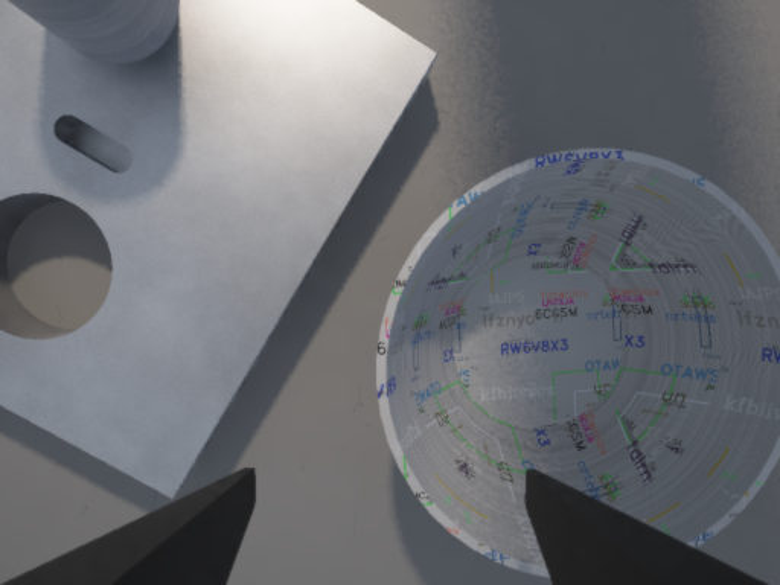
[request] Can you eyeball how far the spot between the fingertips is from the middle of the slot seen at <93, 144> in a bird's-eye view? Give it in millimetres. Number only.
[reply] 136
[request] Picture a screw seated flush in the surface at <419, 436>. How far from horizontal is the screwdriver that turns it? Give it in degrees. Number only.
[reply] 25
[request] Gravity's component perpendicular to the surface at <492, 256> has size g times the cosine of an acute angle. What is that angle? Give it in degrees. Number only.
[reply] 56
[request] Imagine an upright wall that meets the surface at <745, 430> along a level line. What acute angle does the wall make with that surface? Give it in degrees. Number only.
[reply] 23
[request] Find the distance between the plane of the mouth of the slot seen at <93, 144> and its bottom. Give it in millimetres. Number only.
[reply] 14
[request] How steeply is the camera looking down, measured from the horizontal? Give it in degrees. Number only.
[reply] 85
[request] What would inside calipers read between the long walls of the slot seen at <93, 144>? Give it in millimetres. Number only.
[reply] 10
